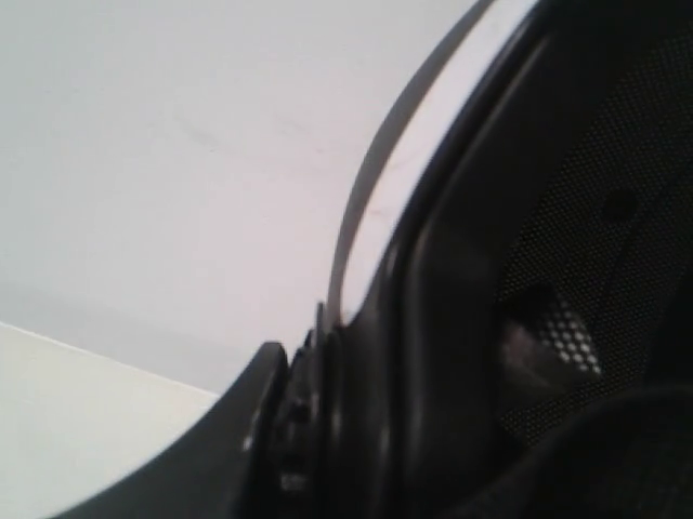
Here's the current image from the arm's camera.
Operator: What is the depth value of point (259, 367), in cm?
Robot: Approximately 10.1 centimeters.
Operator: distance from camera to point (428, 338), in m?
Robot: Approximately 0.089 meters.
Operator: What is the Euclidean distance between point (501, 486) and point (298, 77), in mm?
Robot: Approximately 428 millimeters.
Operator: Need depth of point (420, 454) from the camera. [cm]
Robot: Approximately 8.0 centimeters.
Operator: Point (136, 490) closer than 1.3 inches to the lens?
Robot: No.
